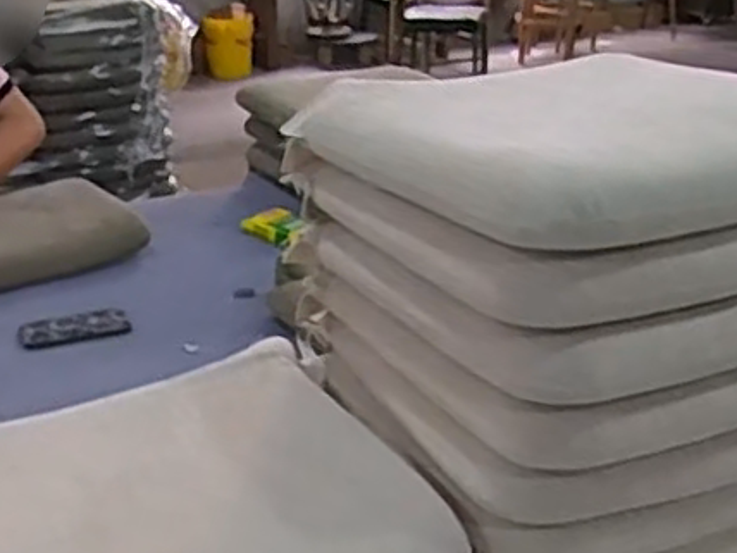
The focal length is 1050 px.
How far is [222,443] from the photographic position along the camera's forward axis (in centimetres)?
99.0

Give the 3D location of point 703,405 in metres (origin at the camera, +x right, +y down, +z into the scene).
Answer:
(0.277, 0.107, 0.879)

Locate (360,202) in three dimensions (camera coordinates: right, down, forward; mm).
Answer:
(-7, -71, 1000)

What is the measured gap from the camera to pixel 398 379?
3.410 feet

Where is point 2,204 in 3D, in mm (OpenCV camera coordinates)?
(-691, -137, 1959)

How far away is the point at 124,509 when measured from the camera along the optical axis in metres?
0.89

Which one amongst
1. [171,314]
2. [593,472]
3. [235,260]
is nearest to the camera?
[593,472]

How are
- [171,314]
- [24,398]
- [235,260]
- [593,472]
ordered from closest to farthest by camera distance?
[593,472] < [24,398] < [171,314] < [235,260]

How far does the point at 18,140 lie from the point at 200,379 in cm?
121.5

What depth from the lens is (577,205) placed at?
751mm

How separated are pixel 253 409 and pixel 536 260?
385 mm

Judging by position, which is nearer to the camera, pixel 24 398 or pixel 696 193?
pixel 696 193

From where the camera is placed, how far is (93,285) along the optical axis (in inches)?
69.07

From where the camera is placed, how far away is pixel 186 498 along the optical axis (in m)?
0.91

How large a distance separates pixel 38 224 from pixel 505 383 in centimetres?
127.4

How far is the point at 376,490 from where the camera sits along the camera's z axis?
2.982 feet

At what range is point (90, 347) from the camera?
156.9 cm

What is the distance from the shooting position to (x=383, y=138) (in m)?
0.93

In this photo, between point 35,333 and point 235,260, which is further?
point 235,260

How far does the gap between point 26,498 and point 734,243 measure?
627 millimetres

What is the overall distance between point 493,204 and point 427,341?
0.21 metres

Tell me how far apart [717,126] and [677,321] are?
16.7 cm
